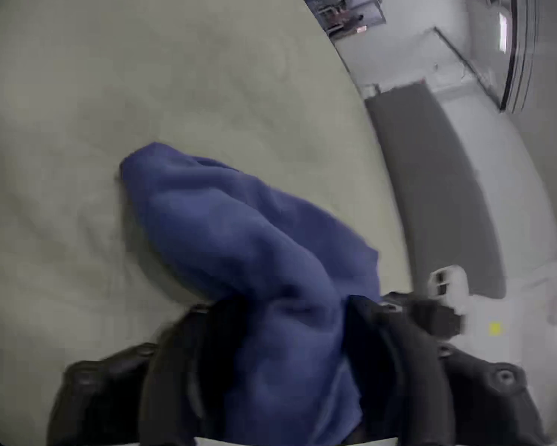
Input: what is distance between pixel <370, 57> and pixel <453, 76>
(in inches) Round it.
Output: Around 127 inches, point to point.
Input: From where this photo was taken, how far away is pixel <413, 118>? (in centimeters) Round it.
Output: Looks like 104 centimeters.
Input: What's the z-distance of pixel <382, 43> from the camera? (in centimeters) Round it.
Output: It's about 484 centimeters away.
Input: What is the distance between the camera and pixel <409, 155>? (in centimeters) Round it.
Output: Approximately 102 centimeters.
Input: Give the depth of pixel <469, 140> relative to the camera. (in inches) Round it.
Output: It's roughly 188 inches from the lens.
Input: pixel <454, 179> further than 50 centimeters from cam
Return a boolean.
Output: True
